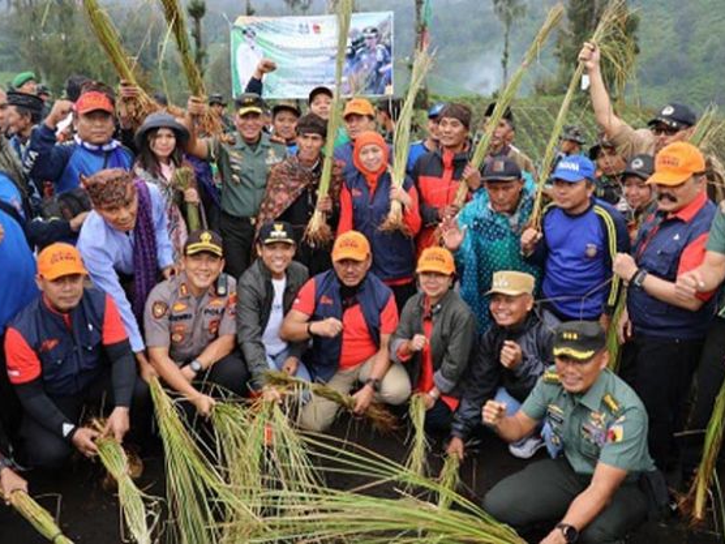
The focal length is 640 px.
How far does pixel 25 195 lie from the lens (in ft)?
12.9

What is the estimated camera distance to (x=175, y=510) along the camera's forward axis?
309cm

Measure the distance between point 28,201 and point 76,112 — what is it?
62 centimetres

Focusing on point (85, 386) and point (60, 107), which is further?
point (60, 107)

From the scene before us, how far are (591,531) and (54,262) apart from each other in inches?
108

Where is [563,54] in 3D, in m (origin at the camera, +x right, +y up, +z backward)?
(2.81, 3.04, -8.91)

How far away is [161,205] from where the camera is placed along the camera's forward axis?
3799 millimetres

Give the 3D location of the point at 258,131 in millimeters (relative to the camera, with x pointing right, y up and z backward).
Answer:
(-749, 1018, -4578)

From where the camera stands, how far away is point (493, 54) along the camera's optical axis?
197 feet

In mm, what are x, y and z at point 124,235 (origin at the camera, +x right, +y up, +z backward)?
(-1367, 210, -3628)

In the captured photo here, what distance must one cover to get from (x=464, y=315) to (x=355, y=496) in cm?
183

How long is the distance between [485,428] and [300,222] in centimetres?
188

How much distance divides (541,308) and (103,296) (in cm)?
248

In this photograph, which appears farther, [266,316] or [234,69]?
[234,69]

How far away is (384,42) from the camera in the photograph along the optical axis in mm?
9420

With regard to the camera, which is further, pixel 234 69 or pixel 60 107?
pixel 234 69

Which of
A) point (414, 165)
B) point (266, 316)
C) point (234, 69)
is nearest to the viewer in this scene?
point (266, 316)

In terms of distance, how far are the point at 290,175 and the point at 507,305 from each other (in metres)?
1.81

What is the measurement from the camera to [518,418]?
125 inches

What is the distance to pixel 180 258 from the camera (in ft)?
13.0

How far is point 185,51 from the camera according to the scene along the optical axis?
3811 millimetres

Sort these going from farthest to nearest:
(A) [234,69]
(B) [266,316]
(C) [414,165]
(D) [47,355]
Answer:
(A) [234,69] > (C) [414,165] > (B) [266,316] > (D) [47,355]

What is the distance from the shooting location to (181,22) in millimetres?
3739
